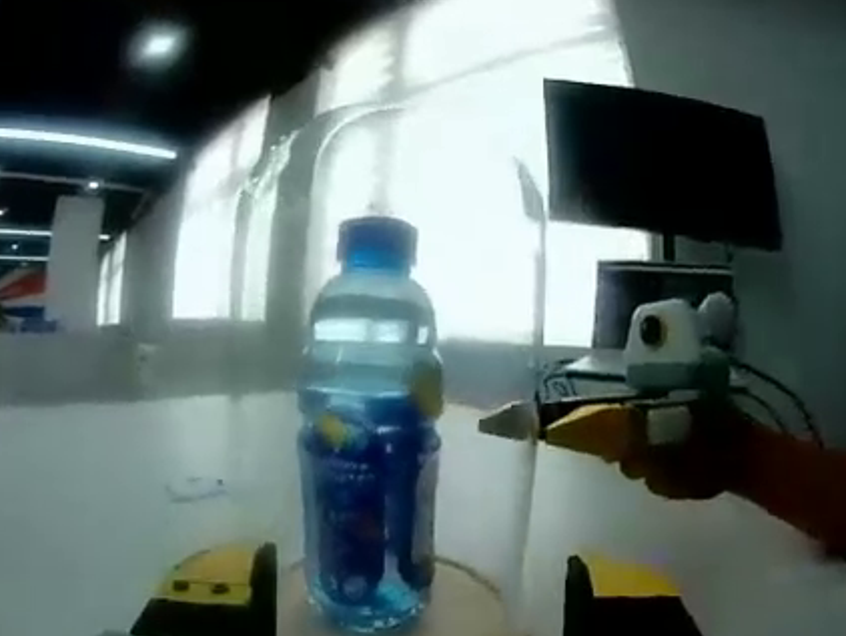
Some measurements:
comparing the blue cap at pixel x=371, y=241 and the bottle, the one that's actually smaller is the blue cap.
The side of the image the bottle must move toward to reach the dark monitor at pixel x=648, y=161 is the right.
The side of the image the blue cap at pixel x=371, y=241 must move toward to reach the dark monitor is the right.
